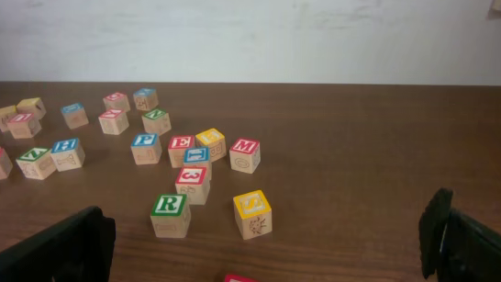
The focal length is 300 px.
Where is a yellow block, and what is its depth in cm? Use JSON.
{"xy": [252, 205], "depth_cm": 29.2}
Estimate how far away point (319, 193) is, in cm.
34.5
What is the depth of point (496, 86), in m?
0.570
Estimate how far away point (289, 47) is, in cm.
59.1
